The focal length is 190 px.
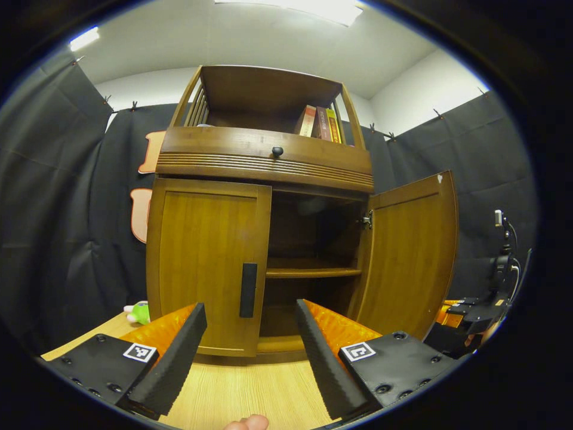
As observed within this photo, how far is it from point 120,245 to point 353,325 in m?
1.06

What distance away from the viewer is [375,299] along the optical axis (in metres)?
0.41

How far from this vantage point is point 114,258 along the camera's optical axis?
2.154 ft

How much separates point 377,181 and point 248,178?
3.471 ft

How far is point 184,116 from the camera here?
0.52 m

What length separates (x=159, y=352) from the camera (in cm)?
5.7

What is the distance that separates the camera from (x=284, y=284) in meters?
0.81

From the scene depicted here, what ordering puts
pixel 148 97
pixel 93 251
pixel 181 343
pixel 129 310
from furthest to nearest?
pixel 148 97, pixel 93 251, pixel 129 310, pixel 181 343

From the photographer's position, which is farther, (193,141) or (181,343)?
(193,141)

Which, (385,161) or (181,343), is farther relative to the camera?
(385,161)

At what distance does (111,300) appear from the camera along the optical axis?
57.4 cm

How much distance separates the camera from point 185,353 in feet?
0.24

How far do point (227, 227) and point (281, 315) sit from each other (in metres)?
0.51

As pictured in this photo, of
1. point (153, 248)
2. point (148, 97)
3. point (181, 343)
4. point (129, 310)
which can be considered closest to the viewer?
point (181, 343)

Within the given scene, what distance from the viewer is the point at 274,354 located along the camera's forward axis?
46.4 cm

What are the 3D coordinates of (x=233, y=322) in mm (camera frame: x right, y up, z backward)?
(-115, -299, -384)

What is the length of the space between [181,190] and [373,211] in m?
0.49

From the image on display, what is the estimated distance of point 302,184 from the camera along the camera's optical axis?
1.532 feet

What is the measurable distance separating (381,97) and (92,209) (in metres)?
2.52

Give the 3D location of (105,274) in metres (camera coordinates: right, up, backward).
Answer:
(-0.885, -0.348, -0.586)

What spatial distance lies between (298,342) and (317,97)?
43.04 inches

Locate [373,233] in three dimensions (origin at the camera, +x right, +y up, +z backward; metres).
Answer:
(0.238, -0.055, -0.475)

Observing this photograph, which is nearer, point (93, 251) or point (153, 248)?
point (153, 248)
